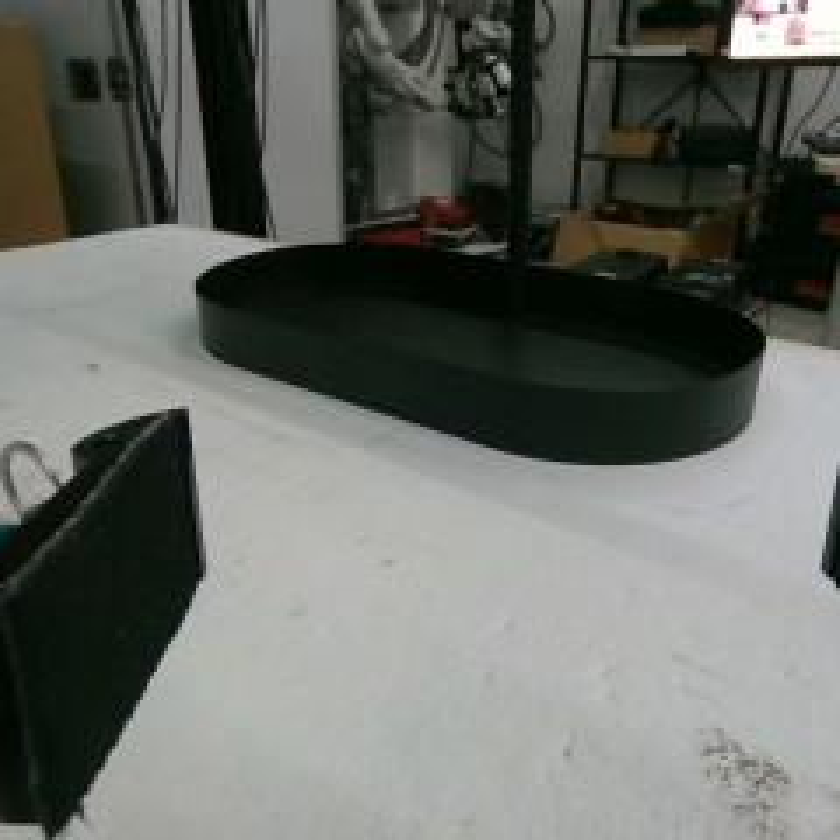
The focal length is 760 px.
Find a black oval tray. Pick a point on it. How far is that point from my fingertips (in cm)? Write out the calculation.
Where the fingertips would meet: pixel (494, 463), depth: about 11.2 cm
Black oval tray: pixel (456, 376), depth: about 29.1 cm
Forward = object depth - fingertip depth = 29.1 - 11.2 = 17.9 cm
Right of the fingertips: about 0.0 cm
Down from the fingertips: about -2.3 cm
Distance = sqrt(forward^2 + right^2 + down^2) = sqrt(17.9^2 + 0.0^2 + (-2.3)^2) = 18.0 cm
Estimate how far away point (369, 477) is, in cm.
26.8
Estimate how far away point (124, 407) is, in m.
0.326
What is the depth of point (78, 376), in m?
0.360
